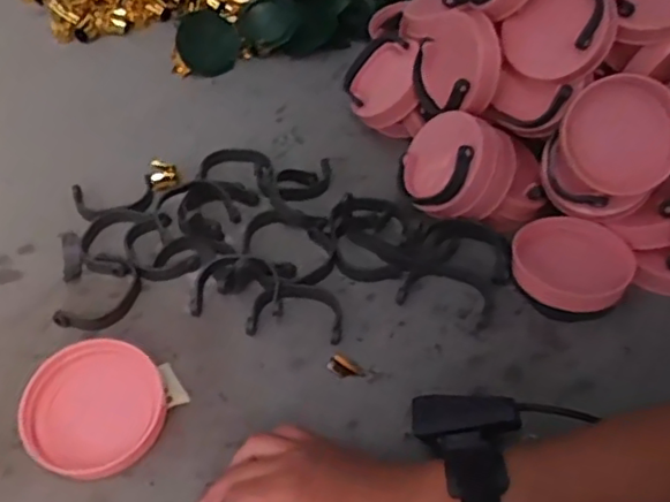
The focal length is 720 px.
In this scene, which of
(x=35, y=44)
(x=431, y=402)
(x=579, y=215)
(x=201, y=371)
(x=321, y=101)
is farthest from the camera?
(x=35, y=44)

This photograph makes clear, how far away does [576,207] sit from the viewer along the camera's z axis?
0.611m

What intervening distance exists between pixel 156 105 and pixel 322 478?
1.794ft

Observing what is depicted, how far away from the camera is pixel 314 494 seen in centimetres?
43.4

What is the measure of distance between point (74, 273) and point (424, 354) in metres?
0.309

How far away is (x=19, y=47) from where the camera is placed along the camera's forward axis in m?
0.907

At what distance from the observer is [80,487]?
0.485 m

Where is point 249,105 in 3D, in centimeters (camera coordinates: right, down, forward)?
(-9.8, -16.8, 82.8)

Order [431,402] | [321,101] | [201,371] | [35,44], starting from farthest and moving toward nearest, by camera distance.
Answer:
[35,44] → [321,101] → [201,371] → [431,402]

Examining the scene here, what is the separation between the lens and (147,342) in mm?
572

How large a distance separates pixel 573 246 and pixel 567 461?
22.7cm

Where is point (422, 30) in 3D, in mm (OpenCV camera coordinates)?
(85, -213, 694)

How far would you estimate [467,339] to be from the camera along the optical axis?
1.889ft

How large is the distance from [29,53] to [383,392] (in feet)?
2.151

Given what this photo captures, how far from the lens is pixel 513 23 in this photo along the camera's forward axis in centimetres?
61.8

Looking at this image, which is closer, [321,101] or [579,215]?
[579,215]

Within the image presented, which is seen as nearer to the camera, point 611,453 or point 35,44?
point 611,453

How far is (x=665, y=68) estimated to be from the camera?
62.2 cm

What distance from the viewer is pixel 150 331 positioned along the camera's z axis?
58.2cm

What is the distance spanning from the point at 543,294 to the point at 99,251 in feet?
1.272

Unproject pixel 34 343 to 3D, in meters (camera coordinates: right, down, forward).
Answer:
(-0.241, 0.074, 0.577)

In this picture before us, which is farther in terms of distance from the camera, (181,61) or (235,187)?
(181,61)

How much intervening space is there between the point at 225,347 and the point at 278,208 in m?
0.150
